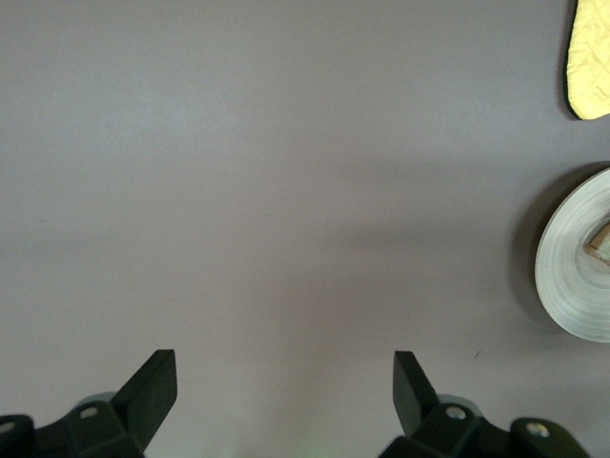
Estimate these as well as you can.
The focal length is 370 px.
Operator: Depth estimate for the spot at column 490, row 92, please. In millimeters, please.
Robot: 547 mm
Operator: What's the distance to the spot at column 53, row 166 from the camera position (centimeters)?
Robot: 54.1 cm
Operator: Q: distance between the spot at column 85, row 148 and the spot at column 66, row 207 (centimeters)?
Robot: 9.6 cm
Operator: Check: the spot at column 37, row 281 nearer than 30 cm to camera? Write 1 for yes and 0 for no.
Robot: 0
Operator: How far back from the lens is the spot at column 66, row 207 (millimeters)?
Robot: 556 mm
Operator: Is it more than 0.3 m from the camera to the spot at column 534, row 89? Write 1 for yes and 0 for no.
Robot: 1
